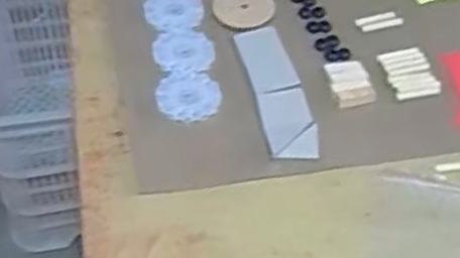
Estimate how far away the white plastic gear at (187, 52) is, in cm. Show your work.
Edges: (151, 52), (215, 51)
Real size ≈ 4.2 cm
Apparent size = sqrt((215 - 151)^2 + (52 - 51)^2) = 64 px
Focal length ≈ 750 px
Distance from the camera = focal length * real size / apparent size = 750 * 4.2 / 64 = 49.2 cm
